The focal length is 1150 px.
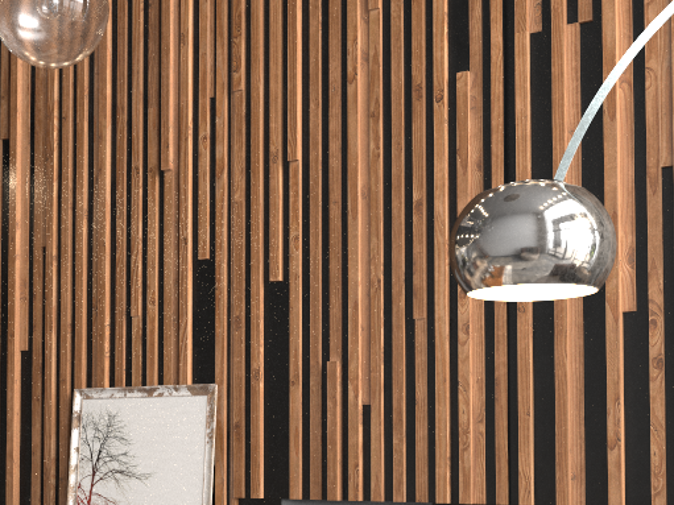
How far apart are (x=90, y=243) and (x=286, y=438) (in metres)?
1.29

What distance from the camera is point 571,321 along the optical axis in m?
3.93

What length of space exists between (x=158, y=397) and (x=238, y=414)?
0.37m

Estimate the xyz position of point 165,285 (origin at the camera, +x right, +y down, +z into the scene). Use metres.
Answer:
(-0.70, 0.13, 4.71)

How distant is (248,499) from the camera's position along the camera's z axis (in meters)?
4.42

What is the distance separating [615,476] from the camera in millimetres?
3753

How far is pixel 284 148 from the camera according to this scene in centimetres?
456

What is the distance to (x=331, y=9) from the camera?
179 inches

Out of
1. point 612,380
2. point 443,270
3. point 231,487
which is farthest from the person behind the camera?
point 231,487

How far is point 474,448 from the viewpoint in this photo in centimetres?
401

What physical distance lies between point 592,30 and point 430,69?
0.57 m

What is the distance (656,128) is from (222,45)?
176 centimetres

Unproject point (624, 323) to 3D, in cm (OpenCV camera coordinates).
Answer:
(93, 24, 386)

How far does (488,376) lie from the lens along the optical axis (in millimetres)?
4042

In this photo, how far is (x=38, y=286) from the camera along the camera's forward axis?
504cm

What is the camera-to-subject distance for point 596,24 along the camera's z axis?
160 inches

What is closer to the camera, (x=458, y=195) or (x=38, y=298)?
(x=458, y=195)

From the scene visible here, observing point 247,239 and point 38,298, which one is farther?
point 38,298

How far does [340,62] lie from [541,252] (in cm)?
243

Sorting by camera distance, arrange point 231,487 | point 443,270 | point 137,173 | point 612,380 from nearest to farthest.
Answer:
point 612,380 < point 443,270 < point 231,487 < point 137,173

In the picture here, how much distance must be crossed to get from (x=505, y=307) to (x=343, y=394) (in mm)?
686

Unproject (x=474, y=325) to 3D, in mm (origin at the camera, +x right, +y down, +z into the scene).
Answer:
(474, 256, 4086)

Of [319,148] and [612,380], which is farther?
[319,148]
